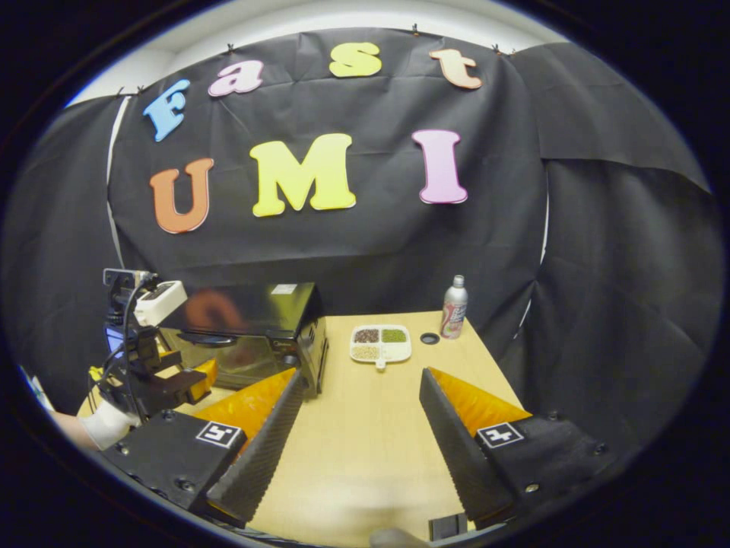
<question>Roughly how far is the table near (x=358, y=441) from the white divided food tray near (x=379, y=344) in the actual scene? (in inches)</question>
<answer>I'd say 11.7 in.</answer>
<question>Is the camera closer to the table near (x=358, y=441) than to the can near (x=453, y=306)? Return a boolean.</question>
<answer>True</answer>
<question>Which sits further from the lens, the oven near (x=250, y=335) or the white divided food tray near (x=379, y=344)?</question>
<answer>The white divided food tray, I'd say.</answer>
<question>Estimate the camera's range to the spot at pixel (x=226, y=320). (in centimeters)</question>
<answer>Close to 40.1 cm.</answer>
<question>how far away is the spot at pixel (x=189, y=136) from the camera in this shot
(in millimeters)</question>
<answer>585 mm.</answer>
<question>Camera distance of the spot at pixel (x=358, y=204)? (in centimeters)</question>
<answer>Its depth is about 73.9 cm.</answer>
